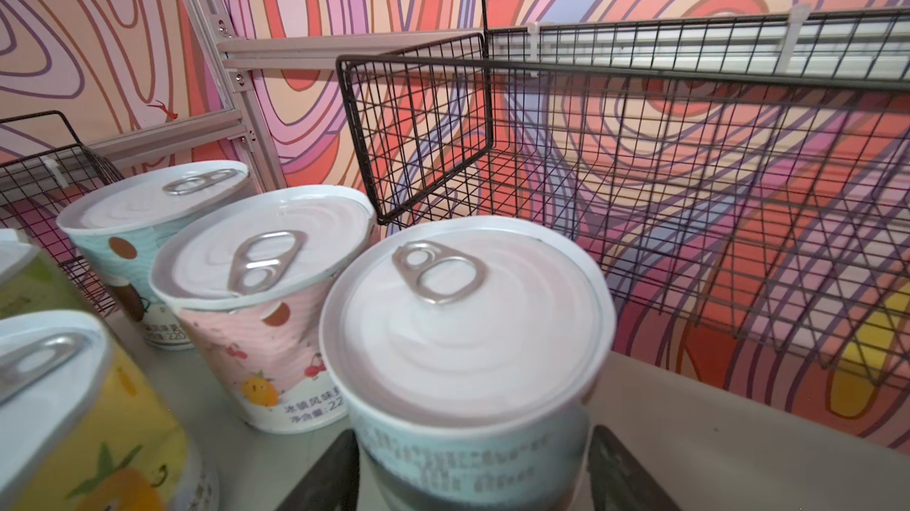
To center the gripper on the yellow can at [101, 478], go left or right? Left.
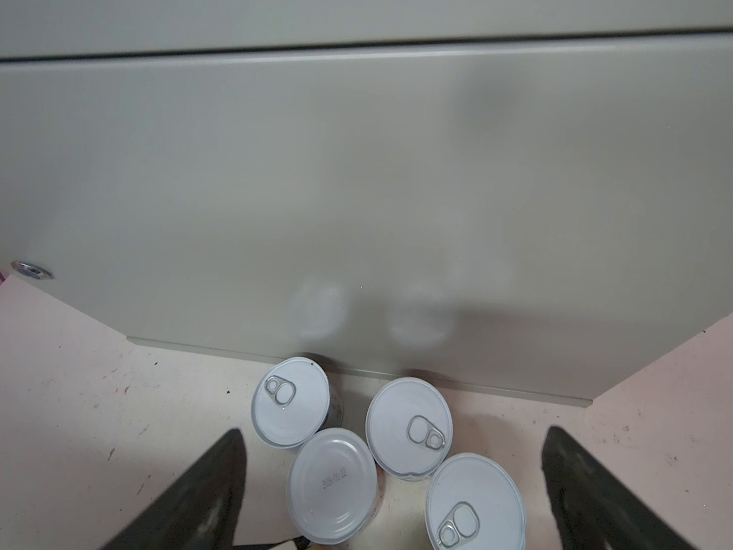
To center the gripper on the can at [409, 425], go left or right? Right.
